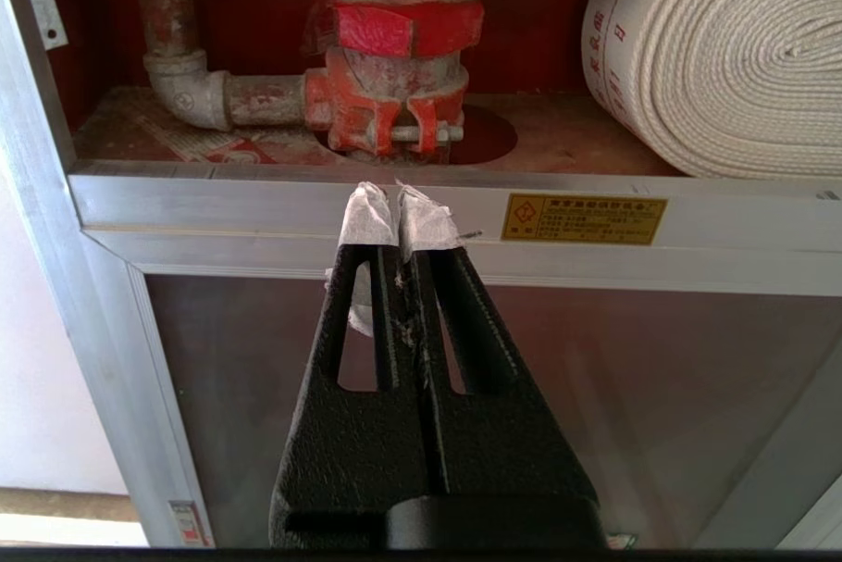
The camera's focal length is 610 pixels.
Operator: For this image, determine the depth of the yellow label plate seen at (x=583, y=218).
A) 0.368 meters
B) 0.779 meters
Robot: A
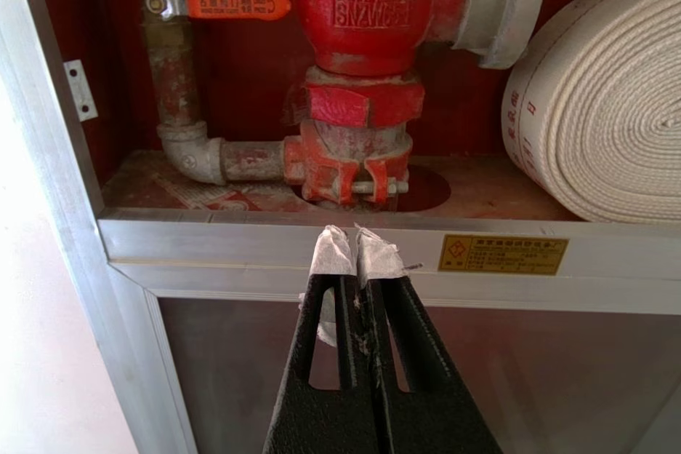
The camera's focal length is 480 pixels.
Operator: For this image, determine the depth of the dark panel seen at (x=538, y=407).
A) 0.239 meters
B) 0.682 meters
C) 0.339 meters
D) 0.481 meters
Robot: D
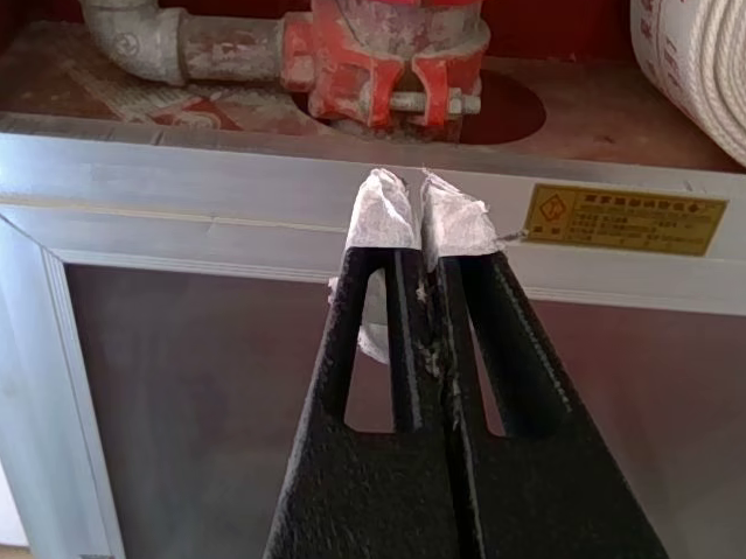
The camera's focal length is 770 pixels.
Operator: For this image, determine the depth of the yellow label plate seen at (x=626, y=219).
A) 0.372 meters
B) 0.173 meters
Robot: A
